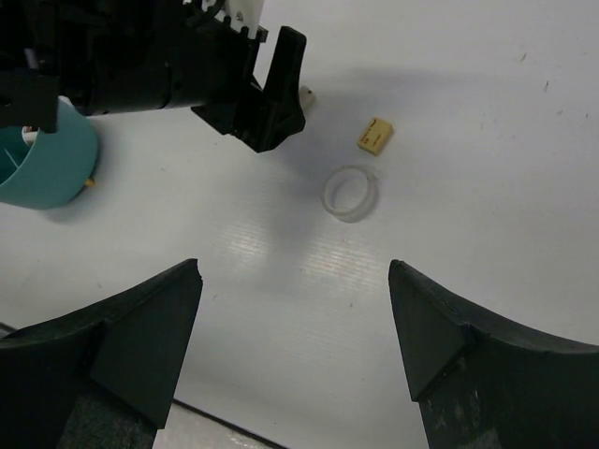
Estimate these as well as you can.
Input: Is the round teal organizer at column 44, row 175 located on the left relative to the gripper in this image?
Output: Yes.
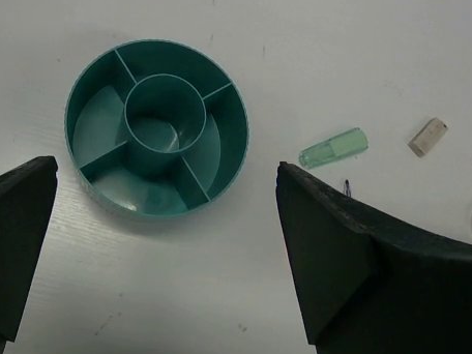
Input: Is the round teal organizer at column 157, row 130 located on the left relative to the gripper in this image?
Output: Yes.
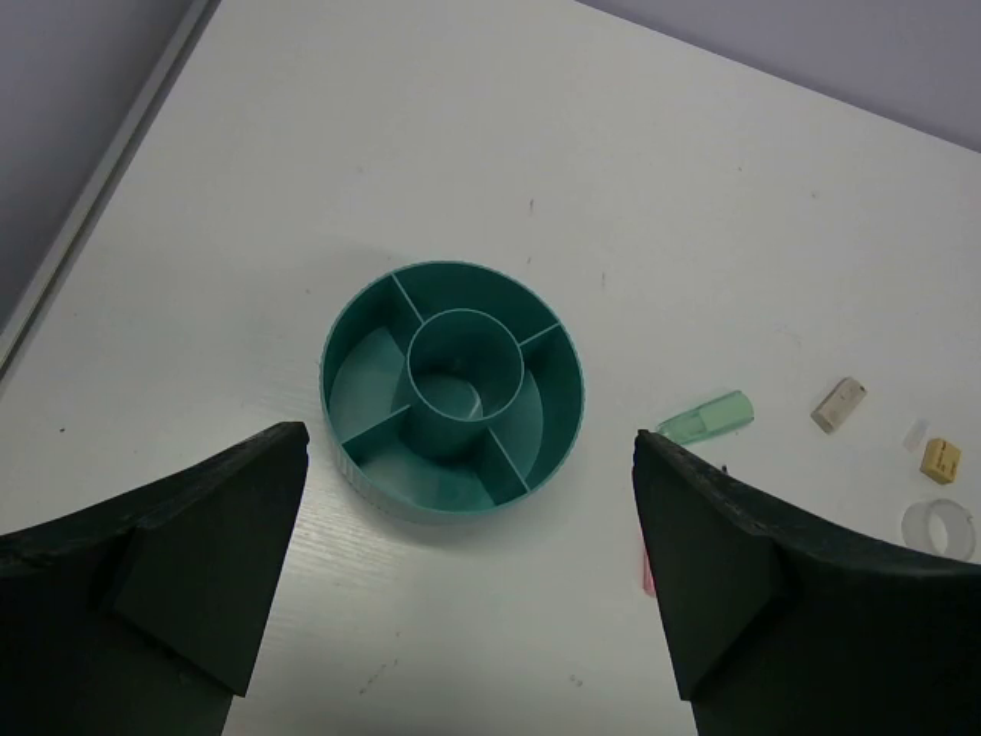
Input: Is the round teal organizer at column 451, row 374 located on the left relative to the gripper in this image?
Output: Yes.
